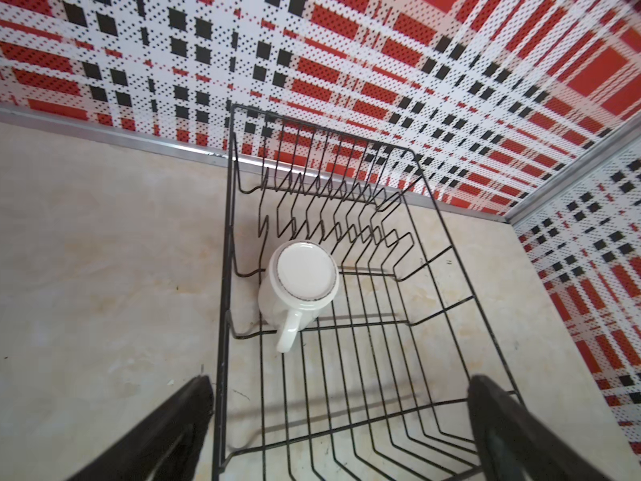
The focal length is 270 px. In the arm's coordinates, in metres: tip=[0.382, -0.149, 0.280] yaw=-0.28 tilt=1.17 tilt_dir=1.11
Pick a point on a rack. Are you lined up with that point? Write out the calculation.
Rack: pixel (353, 406)
Going straight down, the gripper lands at: (237, 444)
Offset right in the picture ≈ 0.136 m
Offset up in the picture ≈ 0.039 m
Picture right, in the arm's axes = (cos(yaw), sin(yaw)) = (cos(-0.28), sin(-0.28)) = (0.961, -0.276)
Picture up, in the arm's axes = (-sin(yaw), cos(yaw)) = (0.276, 0.961)
Move = offset right × picture right + offset up × picture up = 0.136 × (0.961, -0.276) + 0.039 × (0.276, 0.961) = (0.141, 0.000) m
Target = tip + move = (0.382, -0.149) + (0.141, 0.000) = (0.523, -0.149) m
Length of the move = √(0.141² + 0.000²) = 0.141 m
Lined up (within 0.02 m)? 0.141 ≥ 0.02, so no
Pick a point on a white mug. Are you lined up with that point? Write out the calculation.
White mug: pixel (300, 284)
Going straight down, the gripper lands at: (237, 444)
Offset right in the picture ≈ 0.024 m
Offset up in the picture ≈ 0.127 m
Picture right, in the arm's axes = (cos(yaw), sin(yaw)) = (cos(-0.28), sin(-0.28)) = (0.961, -0.276)
Picture up, in the arm's axes = (-sin(yaw), cos(yaw)) = (0.276, 0.961)
Move = offset right × picture right + offset up × picture up = 0.024 × (0.961, -0.276) + 0.127 × (0.276, 0.961) = (0.058, 0.115) m
Target = tip + move = (0.382, -0.149) + (0.058, 0.115) = (0.440, -0.034) m
Length of the move = √(0.058² + 0.115²) = 0.129 m
Lined up (within 0.02 m)? 0.129 ≥ 0.02, so no
